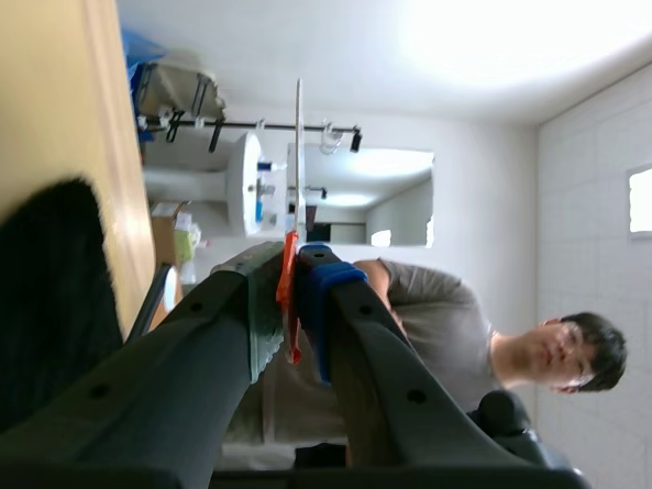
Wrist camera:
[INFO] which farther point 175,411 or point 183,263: Point 183,263
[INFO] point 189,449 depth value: 0.2 ft
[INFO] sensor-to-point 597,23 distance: 5.1 ft
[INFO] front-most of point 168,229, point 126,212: Point 126,212
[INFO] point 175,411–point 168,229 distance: 6.9 ft
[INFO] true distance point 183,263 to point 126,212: 5.8 ft
